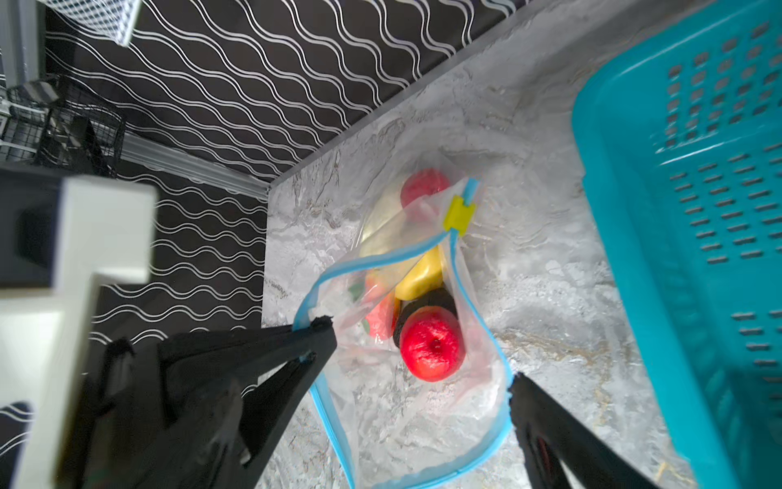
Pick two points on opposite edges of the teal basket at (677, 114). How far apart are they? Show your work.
Actual size: about 20.3 cm
Opposite edges: (677, 25), (677, 449)
Size in the image = 449 - 25 = 424 px
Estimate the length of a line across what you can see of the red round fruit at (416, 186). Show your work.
Actual size: about 5.5 cm
Opposite edges: (400, 194), (444, 174)
Size in the image = sqrt((444 - 400)^2 + (194 - 174)^2) = 48 px
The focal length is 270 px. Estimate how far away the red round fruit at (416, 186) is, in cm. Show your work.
Distance = focal length * actual size / size in the image = 270 * 5.5 / 48 = 30.9 cm
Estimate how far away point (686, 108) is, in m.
0.18
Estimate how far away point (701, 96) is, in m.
0.17
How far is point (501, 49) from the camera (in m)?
0.33
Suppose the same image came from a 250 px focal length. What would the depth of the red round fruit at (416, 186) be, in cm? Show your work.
Distance = focal length * actual size / size in the image = 250 * 5.5 / 48 = 28.6 cm
